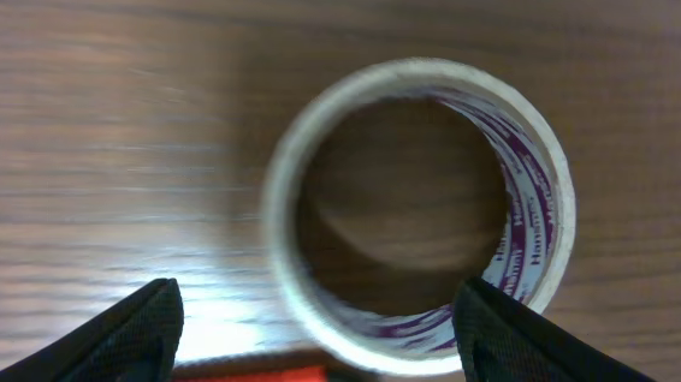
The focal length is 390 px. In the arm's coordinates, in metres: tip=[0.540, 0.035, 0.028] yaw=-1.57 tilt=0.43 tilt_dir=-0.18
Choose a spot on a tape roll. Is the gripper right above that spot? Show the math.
Tape roll: pixel (396, 345)
Spot straight below the gripper: (311, 285)
Error right in the image ≈ 0.026 m
Error up in the image ≈ -0.020 m
Image right, in the arm's axes = (cos(yaw), sin(yaw)) = (cos(-1.57), sin(-1.57)) = (0.001, -1.000)
Image up, in the arm's axes = (-sin(yaw), cos(yaw)) = (1.000, 0.001)
Move = error right × image right + error up × image up = 0.026 × (0.001, -1.000) + (-0.020) × (1.000, 0.001) = (-0.020, -0.026) m
New position = tip + move = (0.540, 0.035) + (-0.020, -0.026) = (0.520, 0.009) m
Distance to move = √((-0.020)² + (-0.026)²) = 0.033 m
Lined up (within 0.02 m)? 0.033 ≥ 0.02, so no
